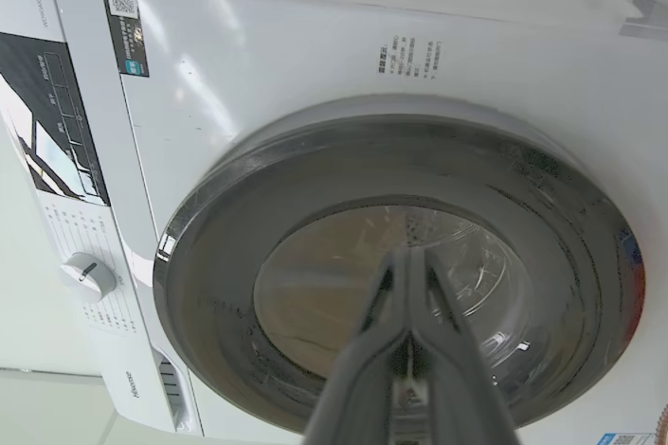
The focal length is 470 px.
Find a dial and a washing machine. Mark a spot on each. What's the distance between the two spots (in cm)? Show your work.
Dial: pixel (88, 277), depth ~ 48.8 cm
Washing machine: pixel (295, 105), depth ~ 37.7 cm
Offset across the image ~ 28.4 cm
Depth offset = 48.8 - 37.7 = 11.1 cm
Distance = sqrt(offset across the image**2 + depth offset**2) = sqrt(28.4**2 + 11.1**2) = 30.5 cm
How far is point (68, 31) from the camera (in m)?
0.345
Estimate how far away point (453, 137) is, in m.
0.334
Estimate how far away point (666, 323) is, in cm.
54.0
